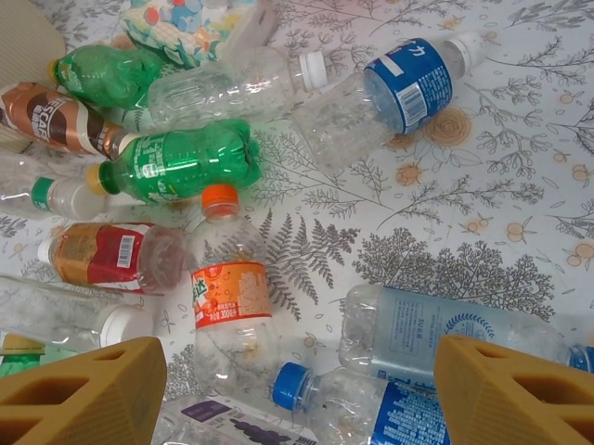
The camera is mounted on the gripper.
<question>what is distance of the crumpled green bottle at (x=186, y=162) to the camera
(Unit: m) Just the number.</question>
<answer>0.300</answer>
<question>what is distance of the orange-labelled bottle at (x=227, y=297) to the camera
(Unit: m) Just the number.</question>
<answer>0.256</answer>
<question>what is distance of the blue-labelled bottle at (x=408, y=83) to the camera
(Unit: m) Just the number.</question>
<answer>0.271</answer>
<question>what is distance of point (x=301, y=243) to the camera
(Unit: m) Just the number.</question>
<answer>0.317</answer>
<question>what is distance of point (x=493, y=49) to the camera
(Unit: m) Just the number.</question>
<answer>0.330</answer>
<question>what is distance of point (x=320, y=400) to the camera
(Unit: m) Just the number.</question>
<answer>0.234</answer>
